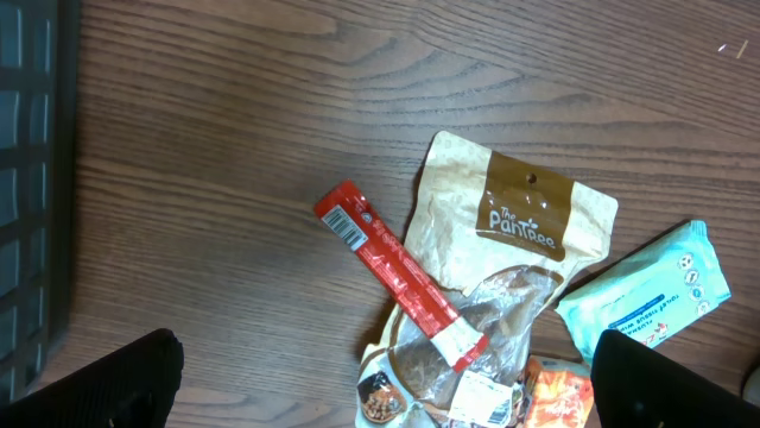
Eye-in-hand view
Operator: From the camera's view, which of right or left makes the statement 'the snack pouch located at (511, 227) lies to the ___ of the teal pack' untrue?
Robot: right
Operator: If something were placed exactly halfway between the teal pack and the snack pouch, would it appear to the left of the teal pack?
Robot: yes
